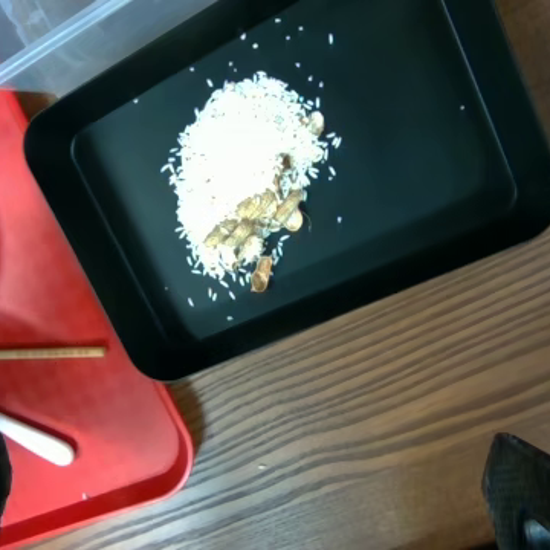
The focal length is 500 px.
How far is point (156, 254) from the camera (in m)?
0.341
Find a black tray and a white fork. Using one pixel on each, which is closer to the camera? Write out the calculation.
Black tray: pixel (442, 193), depth ≈ 29.8 cm
White fork: pixel (45, 445), depth ≈ 39.0 cm
Depths: 29.8 < 39.0
Answer: black tray
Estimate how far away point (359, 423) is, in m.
0.343
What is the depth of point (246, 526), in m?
0.379
